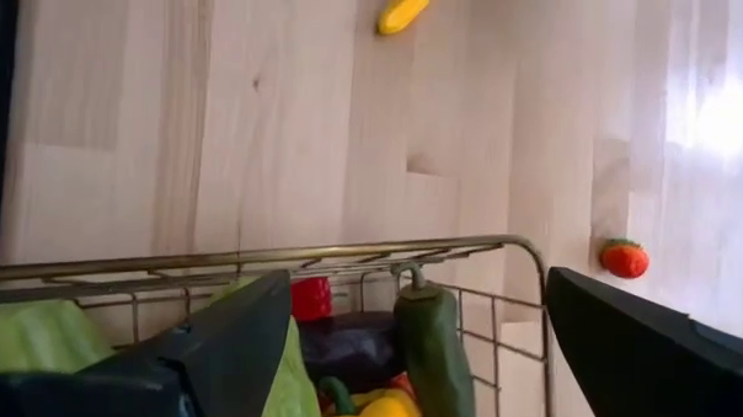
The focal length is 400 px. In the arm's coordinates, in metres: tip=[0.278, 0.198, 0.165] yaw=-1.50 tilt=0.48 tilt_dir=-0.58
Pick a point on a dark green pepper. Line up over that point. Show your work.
Dark green pepper: pixel (426, 306)
Going straight down, the gripper lands at: (315, 252)
Error right in the image ≈ 0.048 m
Error up in the image ≈ -0.026 m
Image right, in the arm's axes = (cos(yaw), sin(yaw)) = (cos(-1.50), sin(-1.50)) = (0.071, -0.997)
Image up, in the arm's axes = (-sin(yaw), cos(yaw)) = (0.997, 0.071)
Move = error right · image right + error up · image up = 0.048 · (0.071, -0.997) + (-0.026) · (0.997, 0.071) = (-0.023, -0.050) m
Goal = tip + move = (0.278, 0.198) + (-0.023, -0.050) = (0.255, 0.148) m
Distance to move = √((-0.023)² + (-0.050)²) = 0.055 m
Already lined up (within 0.02 m)? 0.055 ≥ 0.02, so no
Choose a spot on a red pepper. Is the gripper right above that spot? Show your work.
Red pepper: pixel (311, 295)
Going straight down, the gripper lands at: (315, 252)
Error right in the image ≈ -0.007 m
Error up in the image ≈ -0.026 m
Image right, in the arm's axes = (cos(yaw), sin(yaw)) = (cos(-1.50), sin(-1.50)) = (0.071, -0.997)
Image up, in the arm's axes = (-sin(yaw), cos(yaw)) = (0.997, 0.071)
Move = error right · image right + error up · image up = -0.007 · (0.071, -0.997) + (-0.026) · (0.997, 0.071) = (-0.026, 0.005) m
Goal = tip + move = (0.278, 0.198) + (-0.026, 0.005) = (0.252, 0.203) m
Distance to move = √((-0.026)² + 0.005²) = 0.026 m
Lined up (within 0.02 m)? 0.026 ≥ 0.02, so no
